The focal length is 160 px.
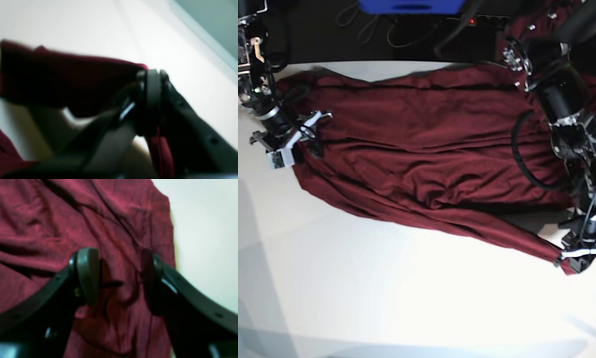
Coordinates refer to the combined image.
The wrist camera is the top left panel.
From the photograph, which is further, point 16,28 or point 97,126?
point 16,28

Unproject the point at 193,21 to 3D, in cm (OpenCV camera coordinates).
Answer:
(23.0, -21.0, 45.5)

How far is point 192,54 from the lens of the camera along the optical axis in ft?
1.253

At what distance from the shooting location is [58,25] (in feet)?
0.908

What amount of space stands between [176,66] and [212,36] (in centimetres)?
24.0

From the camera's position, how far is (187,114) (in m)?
0.072

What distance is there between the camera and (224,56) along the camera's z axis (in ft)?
1.455

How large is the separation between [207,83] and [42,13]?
1.180ft

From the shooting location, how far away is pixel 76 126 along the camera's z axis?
216 mm

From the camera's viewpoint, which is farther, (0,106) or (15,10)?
(15,10)

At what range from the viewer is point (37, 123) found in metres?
0.206

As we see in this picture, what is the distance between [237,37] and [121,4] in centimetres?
35.9

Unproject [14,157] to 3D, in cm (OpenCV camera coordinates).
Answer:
(-10.5, 7.0, 18.3)

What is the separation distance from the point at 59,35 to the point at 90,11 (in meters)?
0.089

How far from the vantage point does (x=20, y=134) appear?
197 mm

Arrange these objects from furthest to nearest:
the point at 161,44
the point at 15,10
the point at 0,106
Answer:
1. the point at 161,44
2. the point at 15,10
3. the point at 0,106

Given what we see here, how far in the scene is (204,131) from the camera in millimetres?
60

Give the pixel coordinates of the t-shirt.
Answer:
[61, 76]
